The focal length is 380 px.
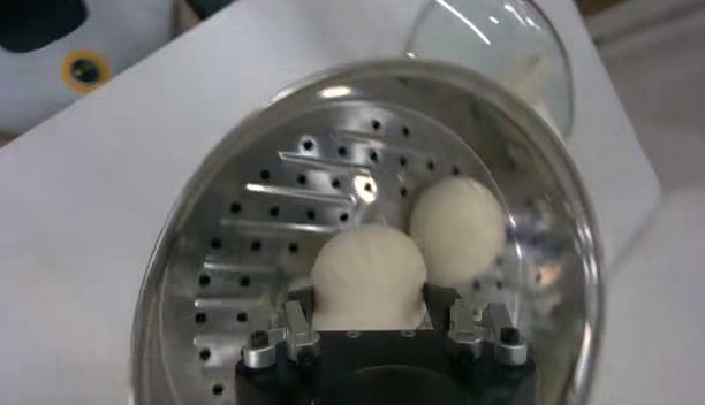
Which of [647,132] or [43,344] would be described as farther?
[647,132]

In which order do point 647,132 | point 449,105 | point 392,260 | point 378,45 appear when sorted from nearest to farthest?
point 392,260 < point 449,105 < point 378,45 < point 647,132

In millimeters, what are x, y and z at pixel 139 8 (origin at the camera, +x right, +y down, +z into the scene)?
(-464, -424, 835)

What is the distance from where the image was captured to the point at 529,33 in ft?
1.754

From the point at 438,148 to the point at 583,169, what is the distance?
1.297 ft

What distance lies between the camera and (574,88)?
56.6cm

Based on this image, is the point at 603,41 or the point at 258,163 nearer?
the point at 258,163

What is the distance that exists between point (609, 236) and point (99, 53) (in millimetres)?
1028

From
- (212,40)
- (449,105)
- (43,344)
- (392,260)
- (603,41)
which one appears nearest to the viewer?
(392,260)

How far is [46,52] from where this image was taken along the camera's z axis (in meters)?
0.780

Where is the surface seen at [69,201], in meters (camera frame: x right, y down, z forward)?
(-0.249, 0.000, 0.336)

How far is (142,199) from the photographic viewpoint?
35.7cm

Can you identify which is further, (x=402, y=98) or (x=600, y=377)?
(x=600, y=377)

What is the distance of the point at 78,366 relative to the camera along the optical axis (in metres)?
0.336

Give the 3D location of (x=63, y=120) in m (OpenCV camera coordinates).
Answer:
(-0.254, -0.072, 0.336)

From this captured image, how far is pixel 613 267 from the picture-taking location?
0.592 m

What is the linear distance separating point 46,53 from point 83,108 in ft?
2.040

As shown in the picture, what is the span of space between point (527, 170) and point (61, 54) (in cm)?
93.2

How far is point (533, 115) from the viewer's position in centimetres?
24.5

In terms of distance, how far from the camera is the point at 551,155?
0.258 m

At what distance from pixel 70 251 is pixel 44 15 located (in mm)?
738

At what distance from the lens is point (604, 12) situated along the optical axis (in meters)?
1.088

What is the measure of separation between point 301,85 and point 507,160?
0.604 feet
